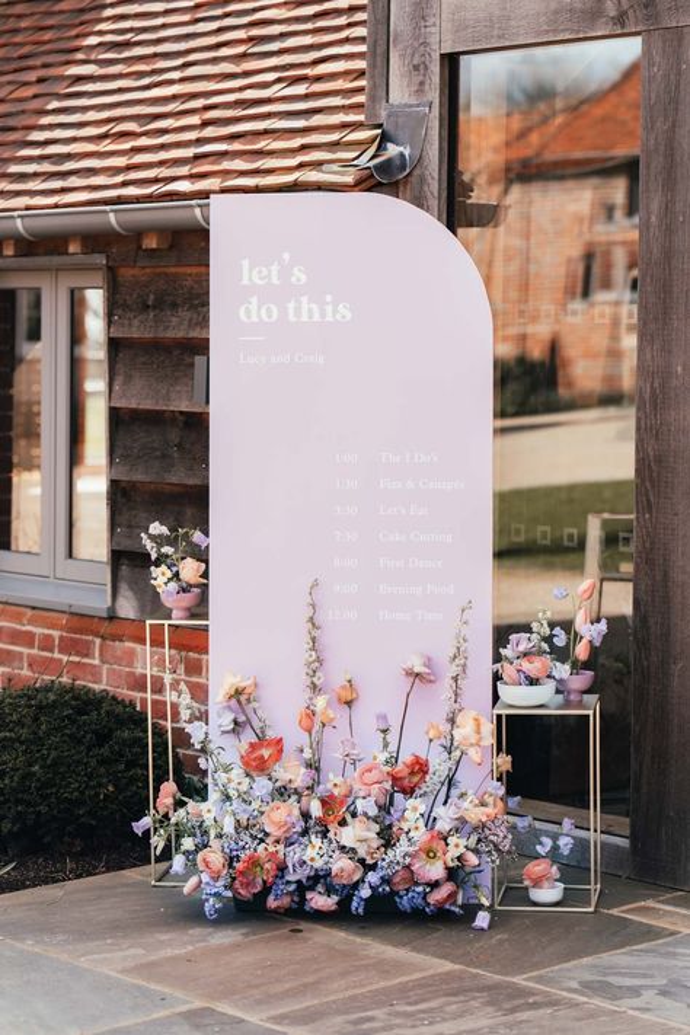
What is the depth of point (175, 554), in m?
6.301
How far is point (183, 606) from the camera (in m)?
6.344
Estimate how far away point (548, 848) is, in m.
5.918
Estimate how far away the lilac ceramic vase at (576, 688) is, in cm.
597.3
